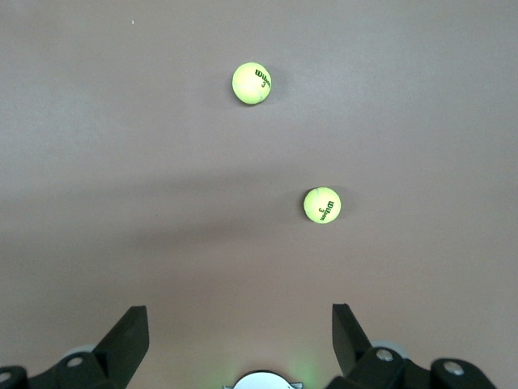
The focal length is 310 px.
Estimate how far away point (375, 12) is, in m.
0.547
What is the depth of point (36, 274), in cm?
67.4
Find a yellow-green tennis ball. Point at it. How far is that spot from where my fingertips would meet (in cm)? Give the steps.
Where the fingertips would meet: pixel (240, 309), depth ≈ 16.4 cm
Yellow-green tennis ball: pixel (251, 80), depth ≈ 52.0 cm
Ahead = object depth - fingertip depth = 52.0 - 16.4 = 35.6 cm
Right of the fingertips ≈ -0.5 cm
Down from the fingertips ≈ -25.1 cm
Distance = √(ahead² + right² + down²) = √(35.6² + (-0.5)² + (-25.1)²) = 43.6 cm
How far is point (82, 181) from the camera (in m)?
0.626
